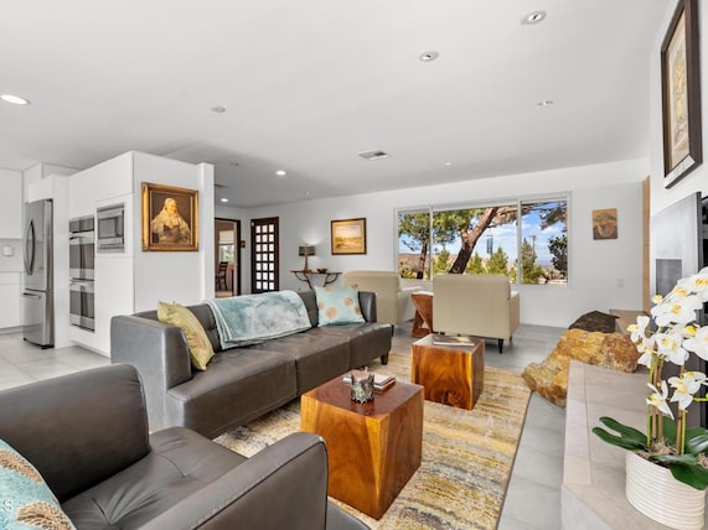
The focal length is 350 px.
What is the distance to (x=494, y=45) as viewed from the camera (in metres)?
2.37

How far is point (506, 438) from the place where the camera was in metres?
2.19

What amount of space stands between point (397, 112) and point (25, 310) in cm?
568

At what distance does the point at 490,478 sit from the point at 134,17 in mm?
3270

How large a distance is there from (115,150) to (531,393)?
5.43 metres

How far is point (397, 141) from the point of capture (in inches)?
170

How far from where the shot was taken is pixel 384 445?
1580 mm

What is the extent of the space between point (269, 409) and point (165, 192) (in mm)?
2909

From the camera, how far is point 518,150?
4605mm

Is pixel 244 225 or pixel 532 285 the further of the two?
pixel 244 225

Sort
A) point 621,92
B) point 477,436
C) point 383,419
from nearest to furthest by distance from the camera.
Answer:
point 383,419, point 477,436, point 621,92

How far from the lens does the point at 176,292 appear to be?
13.6 ft

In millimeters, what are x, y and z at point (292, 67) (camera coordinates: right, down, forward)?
(-463, -1482, 2641)

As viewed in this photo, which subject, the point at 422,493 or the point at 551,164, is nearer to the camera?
the point at 422,493

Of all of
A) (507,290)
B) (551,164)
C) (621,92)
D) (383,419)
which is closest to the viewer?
(383,419)

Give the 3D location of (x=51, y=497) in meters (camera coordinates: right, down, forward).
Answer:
(-0.62, 0.48, 0.73)

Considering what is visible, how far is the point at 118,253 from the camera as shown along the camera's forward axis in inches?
155

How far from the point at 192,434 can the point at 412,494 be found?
1.06m

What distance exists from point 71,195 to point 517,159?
610 cm

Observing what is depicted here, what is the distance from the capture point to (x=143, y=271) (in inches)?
151

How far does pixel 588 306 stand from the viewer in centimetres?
538

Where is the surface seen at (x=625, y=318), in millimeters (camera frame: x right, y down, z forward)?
(3121, 619, 4014)

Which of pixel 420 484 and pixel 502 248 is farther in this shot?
pixel 502 248
